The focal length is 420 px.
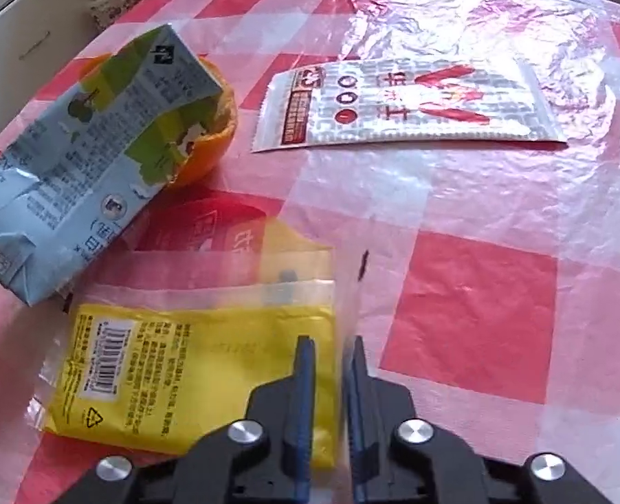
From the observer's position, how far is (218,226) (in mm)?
171

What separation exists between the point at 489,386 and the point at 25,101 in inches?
55.71

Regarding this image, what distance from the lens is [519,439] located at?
0.10m

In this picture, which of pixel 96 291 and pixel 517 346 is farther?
pixel 96 291

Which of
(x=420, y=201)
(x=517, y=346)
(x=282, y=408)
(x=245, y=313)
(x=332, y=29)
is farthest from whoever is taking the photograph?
(x=332, y=29)

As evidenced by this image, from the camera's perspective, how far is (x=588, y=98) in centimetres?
18.0

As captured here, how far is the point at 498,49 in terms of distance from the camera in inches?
8.40

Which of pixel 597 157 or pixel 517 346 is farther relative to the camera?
pixel 597 157

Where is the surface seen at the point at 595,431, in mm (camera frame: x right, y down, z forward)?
(87, 56, 99)

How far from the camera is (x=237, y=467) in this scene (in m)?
0.07

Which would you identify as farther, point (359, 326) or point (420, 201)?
point (420, 201)

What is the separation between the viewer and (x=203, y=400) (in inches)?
4.91

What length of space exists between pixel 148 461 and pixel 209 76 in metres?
0.15

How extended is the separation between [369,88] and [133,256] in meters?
0.14

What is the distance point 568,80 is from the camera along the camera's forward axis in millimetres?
190

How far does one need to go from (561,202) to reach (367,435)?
0.13 m

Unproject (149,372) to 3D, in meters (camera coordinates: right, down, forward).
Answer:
(-0.055, 0.041, 0.132)

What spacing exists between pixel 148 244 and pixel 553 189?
173 millimetres

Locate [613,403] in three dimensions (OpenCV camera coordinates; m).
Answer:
(0.095, 0.049, 0.103)

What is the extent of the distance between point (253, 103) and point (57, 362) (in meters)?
0.16

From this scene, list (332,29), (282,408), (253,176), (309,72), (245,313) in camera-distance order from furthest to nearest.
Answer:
1. (332,29)
2. (309,72)
3. (253,176)
4. (245,313)
5. (282,408)

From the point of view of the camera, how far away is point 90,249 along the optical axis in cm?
13.9

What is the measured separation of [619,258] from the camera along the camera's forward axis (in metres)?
0.13
